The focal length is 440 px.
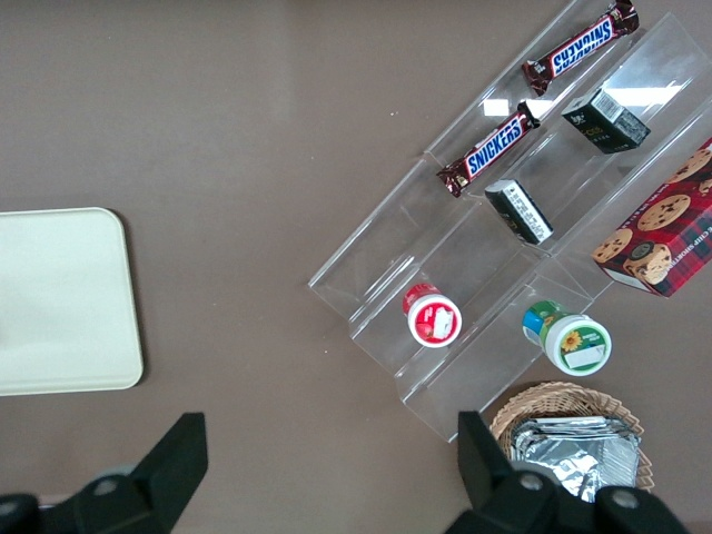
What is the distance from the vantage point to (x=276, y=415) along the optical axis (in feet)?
2.07

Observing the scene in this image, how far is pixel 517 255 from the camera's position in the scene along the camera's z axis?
0.59 meters

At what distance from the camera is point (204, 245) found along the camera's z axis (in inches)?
23.42

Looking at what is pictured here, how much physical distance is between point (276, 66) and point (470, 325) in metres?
0.41

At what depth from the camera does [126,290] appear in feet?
1.98

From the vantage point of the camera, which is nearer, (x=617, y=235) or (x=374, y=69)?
(x=617, y=235)

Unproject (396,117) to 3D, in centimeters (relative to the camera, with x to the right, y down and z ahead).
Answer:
(4.3, -18.8, 56.6)

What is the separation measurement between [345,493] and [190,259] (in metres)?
0.40

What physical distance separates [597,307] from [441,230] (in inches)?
9.33

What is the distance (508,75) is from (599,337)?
1.135 ft

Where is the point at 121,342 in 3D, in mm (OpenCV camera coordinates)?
(-334, 109, 616)

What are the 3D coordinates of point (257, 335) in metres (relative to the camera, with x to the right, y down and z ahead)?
(-0.146, 0.100, 0.613)

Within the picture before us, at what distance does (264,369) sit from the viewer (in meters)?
0.62

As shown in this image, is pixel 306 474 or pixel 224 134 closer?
pixel 224 134

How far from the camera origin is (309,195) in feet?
1.91

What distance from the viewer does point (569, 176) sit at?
57.1 cm

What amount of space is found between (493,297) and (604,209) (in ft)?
0.56

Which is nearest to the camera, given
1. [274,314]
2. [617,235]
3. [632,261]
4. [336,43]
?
[632,261]

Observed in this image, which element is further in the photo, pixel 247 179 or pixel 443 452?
pixel 443 452

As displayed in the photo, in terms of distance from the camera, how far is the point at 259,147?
572mm

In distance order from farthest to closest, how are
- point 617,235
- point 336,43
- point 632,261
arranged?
1. point 336,43
2. point 617,235
3. point 632,261

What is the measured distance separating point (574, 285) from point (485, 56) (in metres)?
0.31

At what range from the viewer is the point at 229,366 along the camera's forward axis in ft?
2.04
